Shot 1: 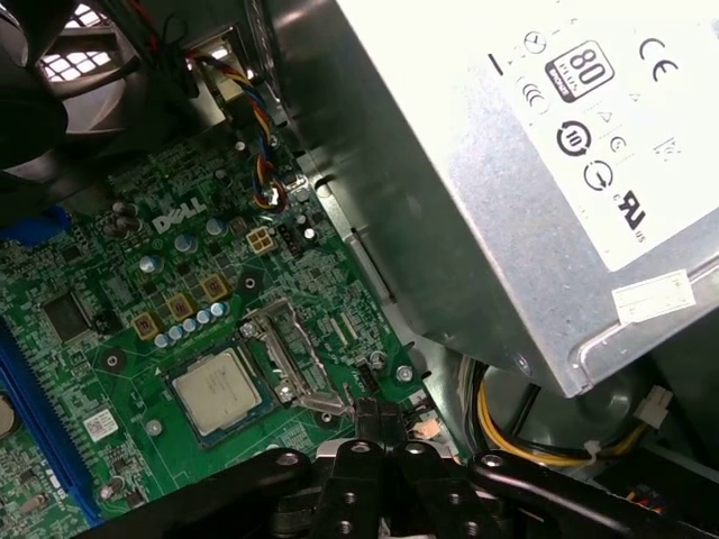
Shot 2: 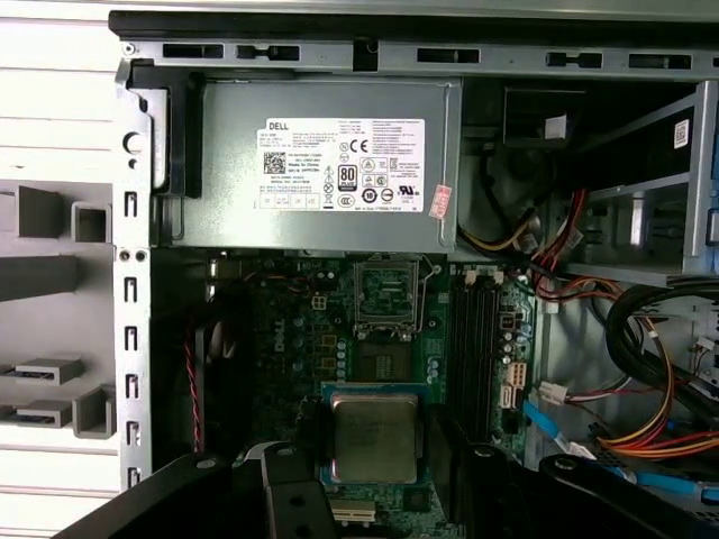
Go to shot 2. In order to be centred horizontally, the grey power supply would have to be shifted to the right.
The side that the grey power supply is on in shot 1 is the right.
